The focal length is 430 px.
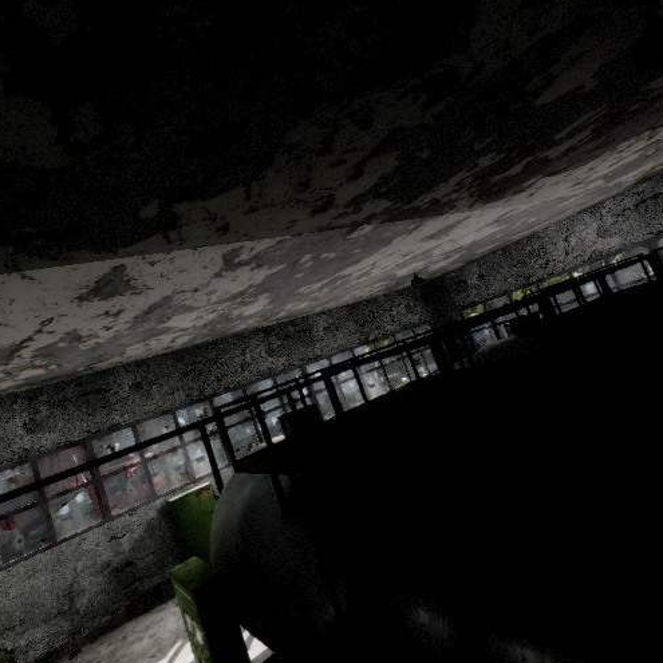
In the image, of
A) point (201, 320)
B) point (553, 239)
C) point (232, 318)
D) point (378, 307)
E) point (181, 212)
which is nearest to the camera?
point (181, 212)

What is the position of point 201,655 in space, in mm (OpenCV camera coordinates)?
(-1944, 4784, 6385)

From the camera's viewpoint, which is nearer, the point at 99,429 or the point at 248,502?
the point at 248,502

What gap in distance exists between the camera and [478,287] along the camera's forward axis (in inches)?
810

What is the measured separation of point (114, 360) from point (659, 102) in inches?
524

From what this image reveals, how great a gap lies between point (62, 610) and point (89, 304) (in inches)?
371

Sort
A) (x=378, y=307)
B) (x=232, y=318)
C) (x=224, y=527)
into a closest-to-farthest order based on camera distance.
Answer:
(x=224, y=527) < (x=232, y=318) < (x=378, y=307)

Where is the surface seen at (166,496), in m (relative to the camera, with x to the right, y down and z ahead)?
(-5.10, 5.04, 12.99)

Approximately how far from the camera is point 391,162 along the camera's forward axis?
5505 mm

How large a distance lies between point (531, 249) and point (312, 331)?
9620mm

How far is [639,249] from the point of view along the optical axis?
45.9m

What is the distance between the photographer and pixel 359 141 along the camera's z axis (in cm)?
460

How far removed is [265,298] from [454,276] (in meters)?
13.0

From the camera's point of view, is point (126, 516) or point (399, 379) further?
point (399, 379)

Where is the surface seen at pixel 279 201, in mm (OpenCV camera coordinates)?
(-675, -1665, 5354)

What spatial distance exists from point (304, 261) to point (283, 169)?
14.1 ft

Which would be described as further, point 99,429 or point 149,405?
point 149,405

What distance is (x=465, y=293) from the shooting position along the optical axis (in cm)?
2119

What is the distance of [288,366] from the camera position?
1662cm

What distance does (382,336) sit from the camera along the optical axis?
19859 millimetres

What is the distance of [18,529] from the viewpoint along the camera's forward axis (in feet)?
54.9

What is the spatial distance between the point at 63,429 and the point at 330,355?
391 inches

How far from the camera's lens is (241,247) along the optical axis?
6.51 m
